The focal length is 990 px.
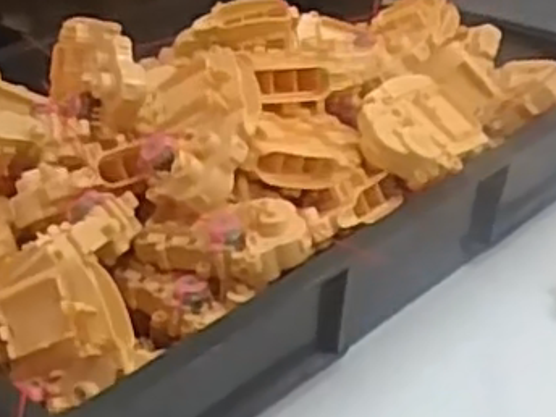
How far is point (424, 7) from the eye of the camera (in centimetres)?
73.0

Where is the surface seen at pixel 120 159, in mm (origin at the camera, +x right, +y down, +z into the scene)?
(-95, -29, 595)

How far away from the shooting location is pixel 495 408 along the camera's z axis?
605 millimetres

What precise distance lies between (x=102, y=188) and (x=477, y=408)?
0.262 meters

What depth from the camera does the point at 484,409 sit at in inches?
23.72

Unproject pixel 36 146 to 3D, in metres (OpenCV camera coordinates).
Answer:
(-0.150, -0.038, 0.607)

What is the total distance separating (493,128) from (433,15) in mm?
95

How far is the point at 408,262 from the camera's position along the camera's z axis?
64.1cm

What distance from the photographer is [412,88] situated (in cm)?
66.2

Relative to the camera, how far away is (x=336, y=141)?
24.43 inches

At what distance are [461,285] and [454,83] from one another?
14.3 cm

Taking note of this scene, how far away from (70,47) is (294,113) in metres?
0.162

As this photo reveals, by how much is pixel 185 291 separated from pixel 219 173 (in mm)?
69

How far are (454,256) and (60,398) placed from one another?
0.336m

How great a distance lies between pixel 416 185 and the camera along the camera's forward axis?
625 mm

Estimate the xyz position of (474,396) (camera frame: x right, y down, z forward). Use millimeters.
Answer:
(121, 116, 610)

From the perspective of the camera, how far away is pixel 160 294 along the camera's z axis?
557mm

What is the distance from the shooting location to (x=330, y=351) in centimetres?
59.3
